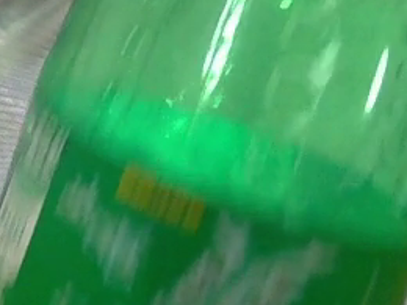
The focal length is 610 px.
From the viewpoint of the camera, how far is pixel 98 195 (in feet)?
0.234

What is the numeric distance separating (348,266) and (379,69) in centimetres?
2.3

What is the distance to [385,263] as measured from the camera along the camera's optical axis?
0.248ft

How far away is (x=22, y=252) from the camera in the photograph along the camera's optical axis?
0.078 meters

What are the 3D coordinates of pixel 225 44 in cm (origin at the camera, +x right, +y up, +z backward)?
(0.3, 1.2, -6.9)

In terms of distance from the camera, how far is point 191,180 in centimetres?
6.9

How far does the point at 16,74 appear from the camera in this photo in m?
0.183

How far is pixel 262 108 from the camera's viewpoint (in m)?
0.069

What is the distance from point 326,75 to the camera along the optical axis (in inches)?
2.74

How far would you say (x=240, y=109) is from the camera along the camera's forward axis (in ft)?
0.226

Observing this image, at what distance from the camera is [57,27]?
0.180 m

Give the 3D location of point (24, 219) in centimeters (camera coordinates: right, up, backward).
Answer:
(-2.3, -0.9, -7.9)

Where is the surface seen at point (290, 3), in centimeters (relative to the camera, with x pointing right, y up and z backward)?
(1.0, 1.7, -6.8)
